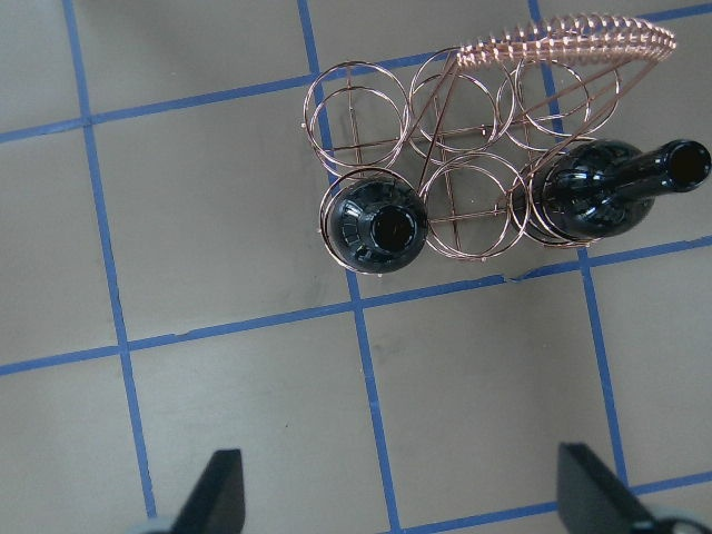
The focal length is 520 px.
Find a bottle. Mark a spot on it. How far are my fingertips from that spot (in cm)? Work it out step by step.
Where the fingertips would meet: at (396, 453), depth ~ 16.0 cm
Bottle: at (376, 223), depth ~ 27.7 cm
Forward = object depth - fingertip depth = 27.7 - 16.0 = 11.7 cm
Right of the fingertips ~ -0.2 cm
Down from the fingertips ~ -8.1 cm
Distance = sqrt(forward**2 + right**2 + down**2) = sqrt(11.7**2 + (-0.2)**2 + (-8.1)**2) = 14.2 cm
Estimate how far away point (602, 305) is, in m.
0.53
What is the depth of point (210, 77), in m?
0.54
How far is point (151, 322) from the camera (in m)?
0.53
